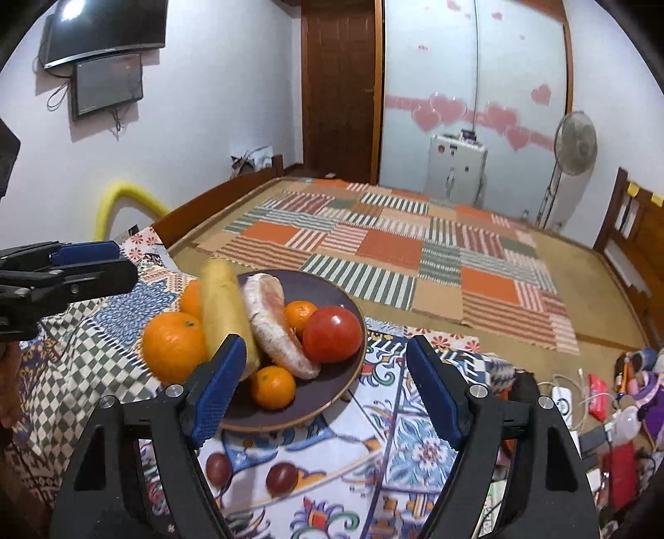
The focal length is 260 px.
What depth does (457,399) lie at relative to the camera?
0.068m

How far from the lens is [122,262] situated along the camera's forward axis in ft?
0.334

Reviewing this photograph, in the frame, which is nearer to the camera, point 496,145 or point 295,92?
point 496,145

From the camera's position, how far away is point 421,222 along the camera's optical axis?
34.93 inches

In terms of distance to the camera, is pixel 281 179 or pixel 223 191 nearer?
pixel 223 191

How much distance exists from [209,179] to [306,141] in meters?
1.381

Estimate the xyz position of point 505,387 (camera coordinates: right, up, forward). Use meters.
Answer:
(0.249, -0.154, 0.263)

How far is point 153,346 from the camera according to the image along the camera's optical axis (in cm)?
15.1

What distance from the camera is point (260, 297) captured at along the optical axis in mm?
205

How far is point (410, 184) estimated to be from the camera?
187.5 centimetres

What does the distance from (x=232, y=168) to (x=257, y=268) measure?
4.905ft

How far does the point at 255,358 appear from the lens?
0.527ft

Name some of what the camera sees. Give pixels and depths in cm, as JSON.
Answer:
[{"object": "plate", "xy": [321, 389], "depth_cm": 18.7}]

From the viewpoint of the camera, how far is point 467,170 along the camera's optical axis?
4.259 ft

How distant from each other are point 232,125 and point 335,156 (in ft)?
3.998

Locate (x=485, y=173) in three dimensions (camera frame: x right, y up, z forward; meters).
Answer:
(1.224, 0.770, 1.556)

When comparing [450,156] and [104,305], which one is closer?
[104,305]

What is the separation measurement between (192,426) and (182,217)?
883 millimetres
